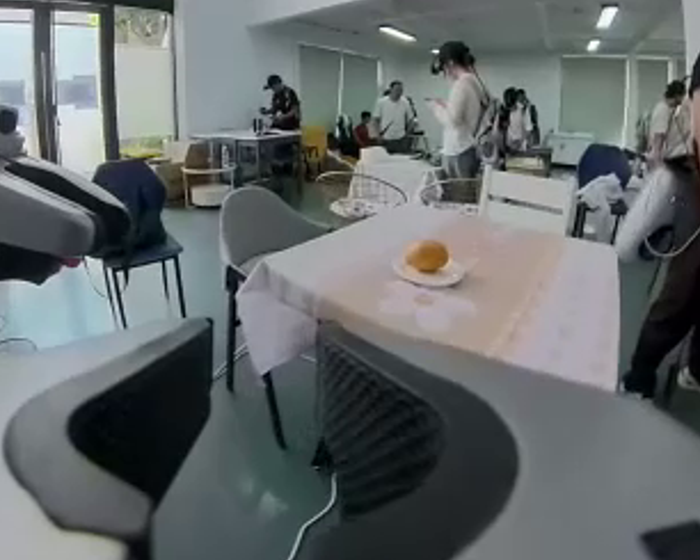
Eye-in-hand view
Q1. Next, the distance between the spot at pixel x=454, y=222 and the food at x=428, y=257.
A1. 0.41 meters

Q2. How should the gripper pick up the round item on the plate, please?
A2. Please grip it gently from its sides with light pressure, so that it isn't squashed and the plate isn't disturbed.

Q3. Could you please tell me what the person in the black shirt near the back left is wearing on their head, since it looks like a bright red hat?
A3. The headwear on that person is actually dark, not bright red.

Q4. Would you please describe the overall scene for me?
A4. This is a bright indoor room with a greenish floor, pale walls and several tables and chairs. A table with a patterned cloth stands in front, holding a plate with a round, orange-brown item on it. Several people are standing around the room, and parts of a gripper are visible in the foreground.

